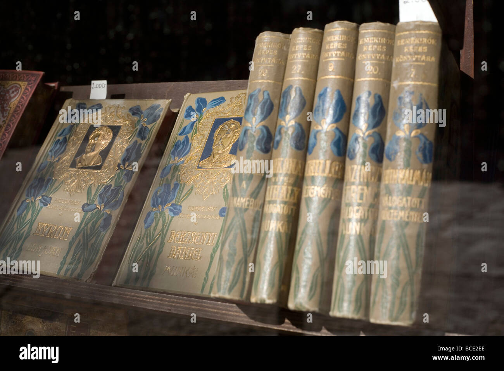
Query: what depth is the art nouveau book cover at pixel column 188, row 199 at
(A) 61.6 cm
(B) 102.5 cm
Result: A
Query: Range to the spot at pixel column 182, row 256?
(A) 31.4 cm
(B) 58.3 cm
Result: B
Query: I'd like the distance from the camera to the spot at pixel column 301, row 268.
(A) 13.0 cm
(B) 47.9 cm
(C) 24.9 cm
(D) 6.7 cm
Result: B
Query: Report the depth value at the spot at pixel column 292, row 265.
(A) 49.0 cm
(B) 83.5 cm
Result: A
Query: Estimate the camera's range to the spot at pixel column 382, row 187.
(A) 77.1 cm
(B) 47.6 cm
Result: B
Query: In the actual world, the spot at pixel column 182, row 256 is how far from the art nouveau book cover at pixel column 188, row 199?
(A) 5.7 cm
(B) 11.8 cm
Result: A
